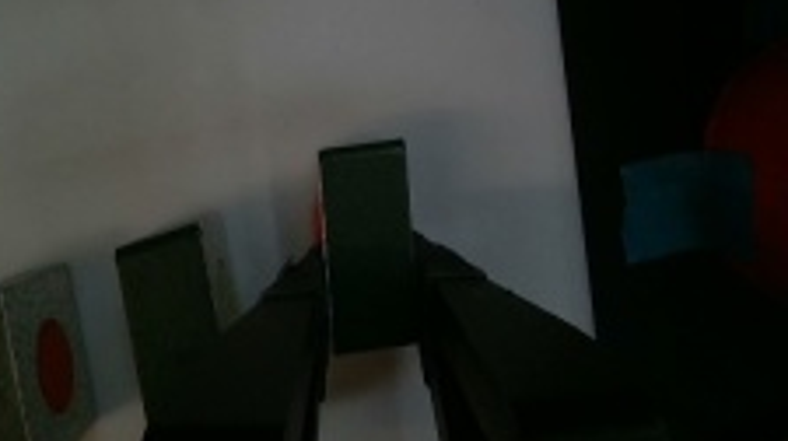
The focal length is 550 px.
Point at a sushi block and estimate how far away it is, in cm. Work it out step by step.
Pixel: (365, 197)
Opposite edges: (325, 251), (413, 244)
Apparent size = sqrt((413 - 325)**2 + (251 - 244)**2) = 88 px
Physical size ~ 2.0 cm
Distance = focal length * physical size / apparent size = 550 * 2.0 / 88 = 12.5 cm
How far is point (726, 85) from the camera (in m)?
0.167
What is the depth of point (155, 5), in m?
0.157
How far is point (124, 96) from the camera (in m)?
0.157
